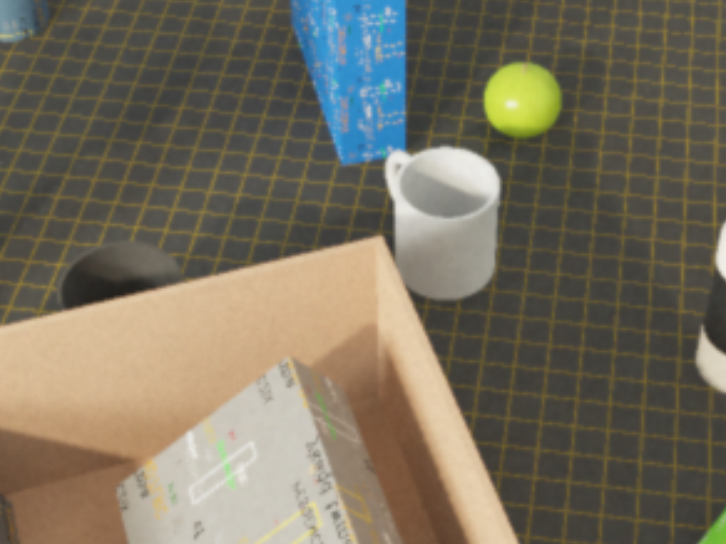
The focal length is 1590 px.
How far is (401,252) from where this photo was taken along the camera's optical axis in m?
1.26

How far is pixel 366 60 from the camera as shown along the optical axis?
1294 millimetres

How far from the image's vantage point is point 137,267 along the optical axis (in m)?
1.18

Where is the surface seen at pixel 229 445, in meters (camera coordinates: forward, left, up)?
(1.047, 0.086, -0.113)

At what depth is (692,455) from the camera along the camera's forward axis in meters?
1.16

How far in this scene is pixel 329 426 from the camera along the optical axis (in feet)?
3.38

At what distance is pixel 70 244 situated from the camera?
131.8 centimetres

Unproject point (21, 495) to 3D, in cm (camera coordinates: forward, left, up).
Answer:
(115.0, 24.1, -15.8)

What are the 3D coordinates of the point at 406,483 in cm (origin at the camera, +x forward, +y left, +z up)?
(114.9, -3.2, -15.1)

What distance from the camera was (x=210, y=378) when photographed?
112.7 centimetres

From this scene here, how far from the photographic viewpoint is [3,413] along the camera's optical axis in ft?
3.57

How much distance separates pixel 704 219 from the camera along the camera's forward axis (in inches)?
52.05
